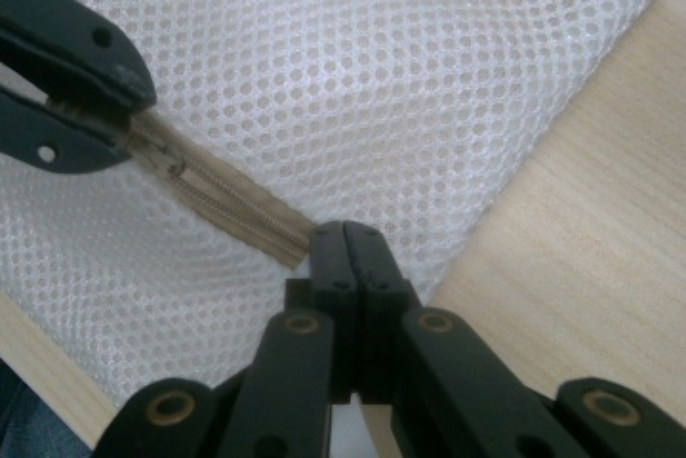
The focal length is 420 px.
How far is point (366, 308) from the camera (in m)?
0.062
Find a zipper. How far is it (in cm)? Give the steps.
Location: (229, 201)
Opposite edges: (202, 214), (232, 168)
Apparent size = √((232 - 202)² + (214 - 168)²) = 55 px
Physical size ≈ 1.4 cm
Depth = focal length · physical size / apparent size = 420 · 1.4 / 55 = 10.7 cm
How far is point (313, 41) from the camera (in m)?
0.108
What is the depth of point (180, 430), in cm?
4.2
